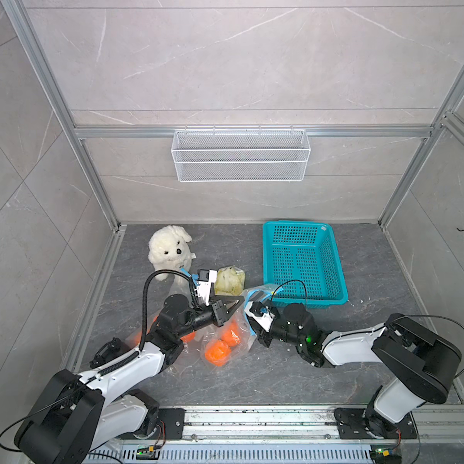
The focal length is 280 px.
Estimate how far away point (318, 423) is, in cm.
76.2
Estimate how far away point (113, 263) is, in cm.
110.7
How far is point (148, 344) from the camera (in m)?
0.613
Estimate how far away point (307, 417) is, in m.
0.763
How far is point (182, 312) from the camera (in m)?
0.622
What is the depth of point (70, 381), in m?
0.445
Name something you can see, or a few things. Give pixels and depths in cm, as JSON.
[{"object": "aluminium rail", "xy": [203, 423], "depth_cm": 76.2}]
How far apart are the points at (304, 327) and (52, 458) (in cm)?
51.3
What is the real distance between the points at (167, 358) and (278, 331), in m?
0.297
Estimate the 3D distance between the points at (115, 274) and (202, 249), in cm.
34.2
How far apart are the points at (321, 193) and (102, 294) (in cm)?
93.3
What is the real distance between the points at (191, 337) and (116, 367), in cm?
37.0
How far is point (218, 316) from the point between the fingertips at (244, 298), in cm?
10.8
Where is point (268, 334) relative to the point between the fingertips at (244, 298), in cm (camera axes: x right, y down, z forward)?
6.6, 9.9, 0.6
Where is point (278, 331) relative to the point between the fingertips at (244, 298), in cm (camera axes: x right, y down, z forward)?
9.1, 8.7, -0.9
